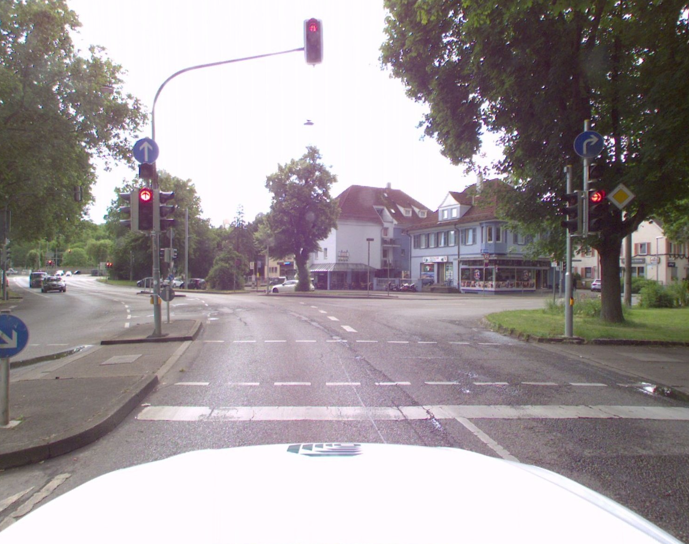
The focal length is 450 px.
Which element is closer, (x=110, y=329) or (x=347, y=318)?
(x=110, y=329)

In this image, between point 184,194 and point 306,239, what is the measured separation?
39.1m

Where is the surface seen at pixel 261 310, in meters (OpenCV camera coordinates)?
(-3.60, 1.63, 19.15)

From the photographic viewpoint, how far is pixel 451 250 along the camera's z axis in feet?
161

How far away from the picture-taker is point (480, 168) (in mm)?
16775

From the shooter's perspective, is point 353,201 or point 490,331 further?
point 353,201

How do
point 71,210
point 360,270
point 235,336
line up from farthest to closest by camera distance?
1. point 360,270
2. point 71,210
3. point 235,336

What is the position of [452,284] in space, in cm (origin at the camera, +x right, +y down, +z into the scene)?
(1130, 128, 4919)

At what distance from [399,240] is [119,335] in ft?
172

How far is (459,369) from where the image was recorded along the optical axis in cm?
739

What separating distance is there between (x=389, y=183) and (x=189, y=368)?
2456 inches

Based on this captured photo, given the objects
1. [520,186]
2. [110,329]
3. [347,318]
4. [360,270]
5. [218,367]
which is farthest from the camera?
[360,270]

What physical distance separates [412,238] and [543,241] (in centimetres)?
4072

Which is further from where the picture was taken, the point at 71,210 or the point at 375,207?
the point at 375,207

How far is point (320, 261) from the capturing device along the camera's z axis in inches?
2384

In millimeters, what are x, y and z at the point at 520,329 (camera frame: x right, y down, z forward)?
(4412, 1455, 11855)

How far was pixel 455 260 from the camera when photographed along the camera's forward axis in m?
48.8

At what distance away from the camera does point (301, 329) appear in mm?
12396

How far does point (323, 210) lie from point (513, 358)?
26425mm

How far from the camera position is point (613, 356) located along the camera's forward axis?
353 inches

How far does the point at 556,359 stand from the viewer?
8.64 m

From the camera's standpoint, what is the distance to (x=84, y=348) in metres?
9.83

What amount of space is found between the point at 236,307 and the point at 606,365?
54.1ft
